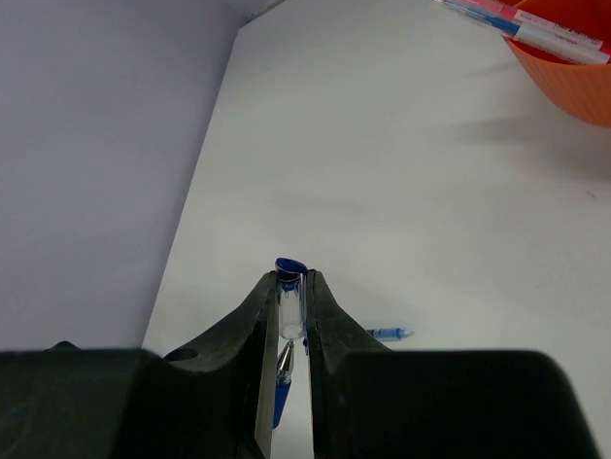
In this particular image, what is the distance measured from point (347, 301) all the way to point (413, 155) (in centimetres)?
15.5

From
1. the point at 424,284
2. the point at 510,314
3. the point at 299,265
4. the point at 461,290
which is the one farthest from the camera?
the point at 424,284

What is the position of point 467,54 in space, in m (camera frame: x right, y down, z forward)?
(0.149, -0.160, 0.349)

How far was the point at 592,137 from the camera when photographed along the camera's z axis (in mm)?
254

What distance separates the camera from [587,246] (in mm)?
240

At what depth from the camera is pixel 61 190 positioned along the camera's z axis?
25.64 inches

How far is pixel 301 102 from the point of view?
0.539 meters

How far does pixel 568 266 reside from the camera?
0.802 feet

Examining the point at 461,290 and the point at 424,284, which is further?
the point at 424,284

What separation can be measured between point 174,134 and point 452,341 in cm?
65.8

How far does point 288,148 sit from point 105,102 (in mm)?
379

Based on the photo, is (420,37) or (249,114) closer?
(420,37)

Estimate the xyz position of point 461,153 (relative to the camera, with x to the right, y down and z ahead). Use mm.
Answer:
(134, -65, 326)

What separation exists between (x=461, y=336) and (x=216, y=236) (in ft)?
1.423

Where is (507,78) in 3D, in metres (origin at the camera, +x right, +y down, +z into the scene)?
(0.166, -0.124, 0.313)

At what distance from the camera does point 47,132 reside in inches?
24.83

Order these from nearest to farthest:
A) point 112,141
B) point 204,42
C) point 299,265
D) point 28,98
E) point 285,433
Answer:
point 299,265
point 285,433
point 28,98
point 112,141
point 204,42

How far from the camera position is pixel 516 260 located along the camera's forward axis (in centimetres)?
27.0

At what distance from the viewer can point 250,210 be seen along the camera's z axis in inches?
22.23

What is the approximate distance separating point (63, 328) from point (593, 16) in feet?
2.605

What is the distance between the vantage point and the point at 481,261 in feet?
0.946

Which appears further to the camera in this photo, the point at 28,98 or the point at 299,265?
the point at 28,98

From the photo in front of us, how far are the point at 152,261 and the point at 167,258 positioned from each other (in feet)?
0.100
